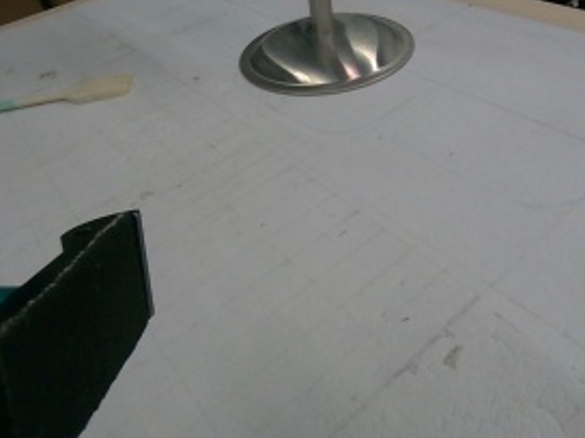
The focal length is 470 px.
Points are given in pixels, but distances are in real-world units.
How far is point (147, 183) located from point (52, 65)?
24.7 centimetres

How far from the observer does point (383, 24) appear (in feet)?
1.293

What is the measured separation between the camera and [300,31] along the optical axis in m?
0.401

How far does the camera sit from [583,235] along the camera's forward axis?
21.3 cm

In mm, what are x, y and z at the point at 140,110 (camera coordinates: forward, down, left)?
(368, -84, 117)

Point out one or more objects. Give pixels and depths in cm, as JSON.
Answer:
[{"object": "spatula", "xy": [3, 106], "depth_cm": 40.5}]

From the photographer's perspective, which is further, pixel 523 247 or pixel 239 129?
pixel 239 129

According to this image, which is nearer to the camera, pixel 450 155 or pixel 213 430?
pixel 213 430

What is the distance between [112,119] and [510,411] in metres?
0.329

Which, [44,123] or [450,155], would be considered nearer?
[450,155]

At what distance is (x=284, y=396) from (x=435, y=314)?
0.071 meters

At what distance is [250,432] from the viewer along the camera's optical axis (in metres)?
0.177

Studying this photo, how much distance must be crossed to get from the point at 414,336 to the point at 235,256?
3.84 inches

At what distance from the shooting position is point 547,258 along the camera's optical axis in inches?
8.19

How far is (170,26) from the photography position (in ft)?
1.586

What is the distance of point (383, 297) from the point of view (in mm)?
209

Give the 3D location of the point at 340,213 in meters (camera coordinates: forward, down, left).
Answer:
(0.251, -0.003, -0.026)

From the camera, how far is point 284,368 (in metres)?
0.193
